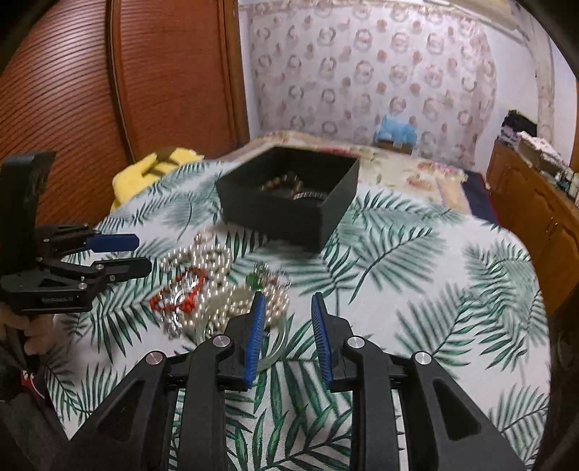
Question: Is pixel <295, 287> nearer to the camera than pixel <259, 433>, or the other way round? Answer in a sentence.
Answer: Looking at pixel <259, 433> and pixel <295, 287>, what sits nearer the lens is pixel <259, 433>.

Question: Okay, how far behind pixel <375, 287> does pixel <172, 253> sit (millimeters)? Answer in a sentence.
Answer: The depth gap between pixel <375, 287> and the farther pixel <172, 253> is 44 millimeters.

Question: What is the depth value of pixel <197, 108> (millimeters)? Answer in a sentence.
Answer: The image puts pixel <197, 108> at a depth of 945 millimeters.

Question: camera to pixel <228, 371> longer than camera to pixel <222, 166>? Return a boolean.
Answer: False

Question: Between pixel <197, 108> and pixel <172, 253>, how far is it (millimeters)? Answer in a sentence.
Answer: In the real scene, pixel <172, 253> and pixel <197, 108> are separated by 1078 millimeters, point to point.

